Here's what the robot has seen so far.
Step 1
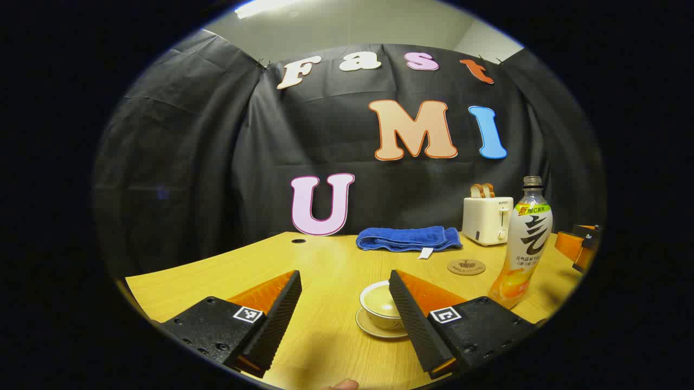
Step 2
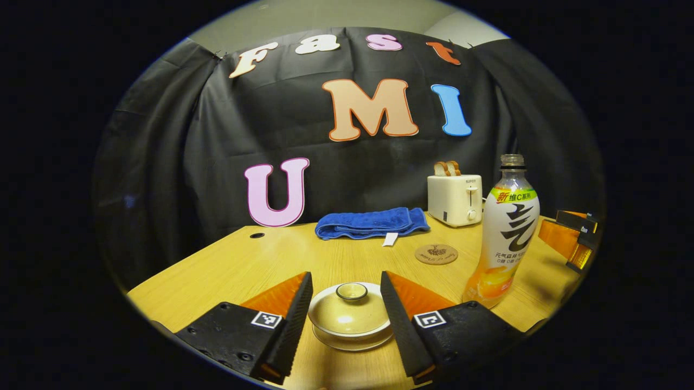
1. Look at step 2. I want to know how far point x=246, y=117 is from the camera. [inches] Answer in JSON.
{"answer_in": 26.3}
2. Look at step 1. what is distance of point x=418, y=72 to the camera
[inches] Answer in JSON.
{"answer_in": 28.3}
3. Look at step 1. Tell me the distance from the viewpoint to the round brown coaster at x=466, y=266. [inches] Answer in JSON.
{"answer_in": 11.0}
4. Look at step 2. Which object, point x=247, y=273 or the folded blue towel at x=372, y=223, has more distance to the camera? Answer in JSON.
{"answer": "folded blue towel at x=372, y=223"}
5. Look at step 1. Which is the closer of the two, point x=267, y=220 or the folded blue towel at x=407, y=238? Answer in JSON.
{"answer": "folded blue towel at x=407, y=238"}
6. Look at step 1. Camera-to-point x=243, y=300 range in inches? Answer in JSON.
{"answer_in": 3.0}
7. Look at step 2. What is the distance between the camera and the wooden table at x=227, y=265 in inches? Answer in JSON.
{"answer_in": 11.9}
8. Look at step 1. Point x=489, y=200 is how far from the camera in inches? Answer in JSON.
{"answer_in": 15.1}
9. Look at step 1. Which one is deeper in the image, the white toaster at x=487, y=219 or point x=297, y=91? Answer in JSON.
{"answer": "point x=297, y=91"}
